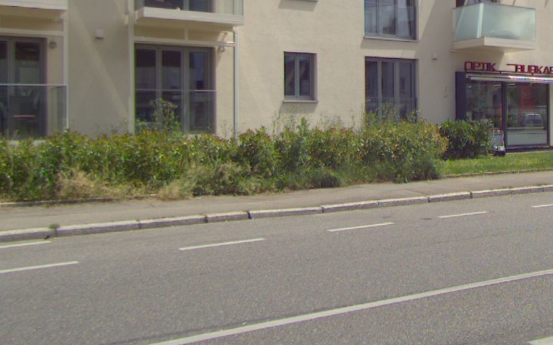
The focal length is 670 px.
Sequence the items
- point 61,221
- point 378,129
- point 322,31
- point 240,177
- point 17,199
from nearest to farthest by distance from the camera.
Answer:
point 61,221 < point 17,199 < point 240,177 < point 378,129 < point 322,31

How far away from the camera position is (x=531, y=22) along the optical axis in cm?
2249

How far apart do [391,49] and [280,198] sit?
31.5ft

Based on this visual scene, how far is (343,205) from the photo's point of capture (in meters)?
11.5

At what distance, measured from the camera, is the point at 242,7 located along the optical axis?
17.6 m

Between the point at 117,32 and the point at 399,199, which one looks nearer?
the point at 399,199

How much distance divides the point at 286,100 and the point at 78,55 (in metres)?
5.32

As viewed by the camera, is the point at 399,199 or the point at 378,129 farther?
the point at 378,129

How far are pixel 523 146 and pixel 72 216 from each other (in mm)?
16982

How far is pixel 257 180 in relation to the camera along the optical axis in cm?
1298

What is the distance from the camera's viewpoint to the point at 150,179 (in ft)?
40.7

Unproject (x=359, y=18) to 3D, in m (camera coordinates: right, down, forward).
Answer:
(2.44, -4.33, 19.21)

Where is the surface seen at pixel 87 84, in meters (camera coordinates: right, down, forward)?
(-4.22, -1.98, 16.14)

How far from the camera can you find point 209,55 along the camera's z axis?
1742 centimetres

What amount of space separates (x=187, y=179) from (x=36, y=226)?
3.21 meters

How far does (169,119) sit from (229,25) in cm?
318

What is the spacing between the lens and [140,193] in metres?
12.1

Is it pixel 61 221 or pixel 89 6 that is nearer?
pixel 61 221

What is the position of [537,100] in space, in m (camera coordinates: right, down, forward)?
(9.65, -2.49, 23.37)

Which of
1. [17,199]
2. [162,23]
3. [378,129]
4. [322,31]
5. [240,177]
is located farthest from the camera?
[322,31]

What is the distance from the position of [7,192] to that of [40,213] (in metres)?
1.29

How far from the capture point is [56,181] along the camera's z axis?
11572 millimetres

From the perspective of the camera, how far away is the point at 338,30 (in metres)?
18.9
